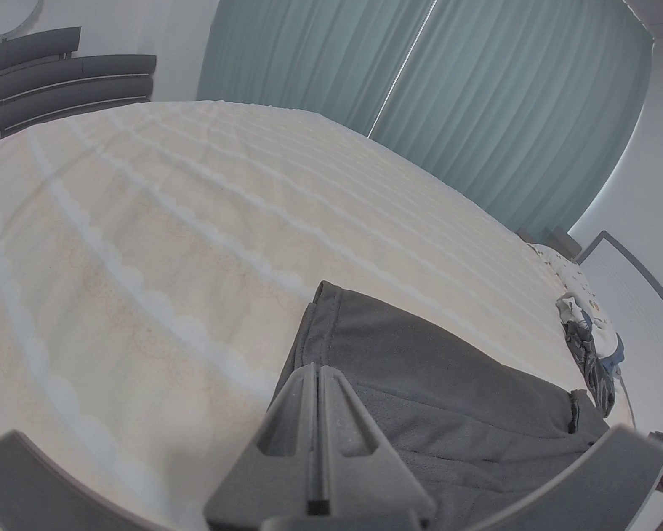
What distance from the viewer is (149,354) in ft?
0.292

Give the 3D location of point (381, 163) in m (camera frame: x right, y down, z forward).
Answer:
(0.165, -0.328, 0.659)

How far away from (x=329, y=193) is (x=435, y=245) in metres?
0.194

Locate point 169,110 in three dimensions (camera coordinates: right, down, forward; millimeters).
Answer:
(-353, -341, 337)

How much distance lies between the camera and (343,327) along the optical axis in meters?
0.143

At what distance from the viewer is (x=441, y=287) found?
0.861 ft

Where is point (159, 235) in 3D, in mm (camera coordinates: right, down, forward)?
(-134, -23, 141)

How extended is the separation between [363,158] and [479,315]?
1.709ft

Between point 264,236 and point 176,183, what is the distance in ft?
0.392

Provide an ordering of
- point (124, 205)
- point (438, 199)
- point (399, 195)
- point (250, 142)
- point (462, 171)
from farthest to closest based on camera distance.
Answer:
1. point (462, 171)
2. point (438, 199)
3. point (399, 195)
4. point (250, 142)
5. point (124, 205)

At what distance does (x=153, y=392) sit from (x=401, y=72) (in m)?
1.731

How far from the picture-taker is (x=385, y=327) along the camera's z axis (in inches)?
6.22

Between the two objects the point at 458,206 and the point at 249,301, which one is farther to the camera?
the point at 458,206

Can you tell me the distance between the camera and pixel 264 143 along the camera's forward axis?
14.57 inches

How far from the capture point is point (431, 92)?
110.2 centimetres

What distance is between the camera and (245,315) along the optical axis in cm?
13.3

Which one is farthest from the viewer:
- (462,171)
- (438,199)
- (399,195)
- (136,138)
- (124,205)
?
(462,171)

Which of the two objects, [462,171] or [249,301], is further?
[462,171]

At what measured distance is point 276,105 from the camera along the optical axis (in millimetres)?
1435

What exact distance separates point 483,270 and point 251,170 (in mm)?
435

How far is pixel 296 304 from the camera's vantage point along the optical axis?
156 mm

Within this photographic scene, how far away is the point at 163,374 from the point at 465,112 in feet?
5.690
